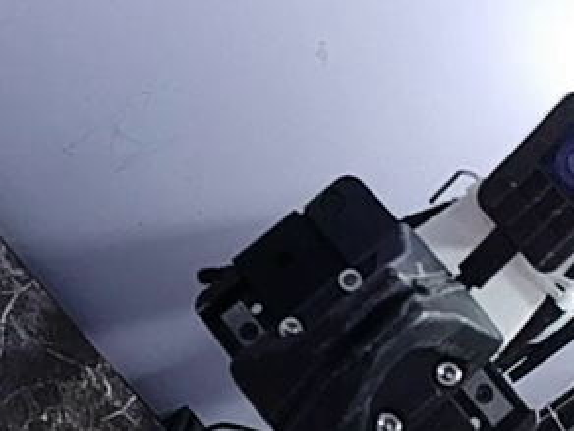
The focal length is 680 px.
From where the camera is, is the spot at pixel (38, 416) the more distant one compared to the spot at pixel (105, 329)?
No

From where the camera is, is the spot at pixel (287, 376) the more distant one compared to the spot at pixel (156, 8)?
No

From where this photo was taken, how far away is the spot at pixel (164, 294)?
77cm

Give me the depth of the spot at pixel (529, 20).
70cm

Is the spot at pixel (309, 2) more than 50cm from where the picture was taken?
Yes

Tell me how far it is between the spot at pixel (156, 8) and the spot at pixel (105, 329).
38cm

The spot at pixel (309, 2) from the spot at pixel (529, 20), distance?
24cm

